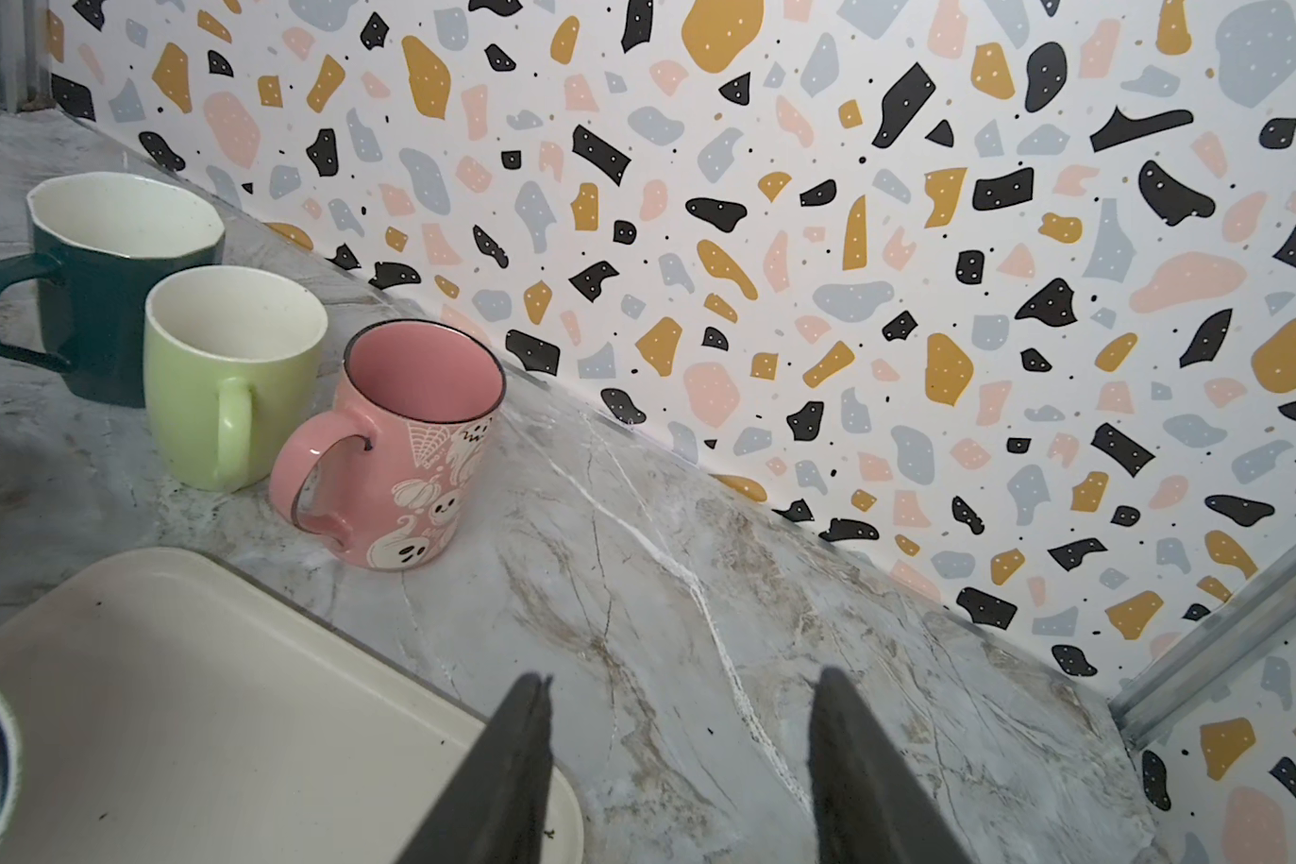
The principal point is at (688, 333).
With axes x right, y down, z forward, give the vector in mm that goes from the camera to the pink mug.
[-162, 27, 398]
